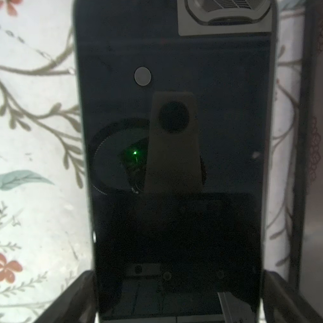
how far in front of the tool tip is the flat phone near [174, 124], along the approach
0.6in.

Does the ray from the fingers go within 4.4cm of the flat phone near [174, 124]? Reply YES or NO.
NO.

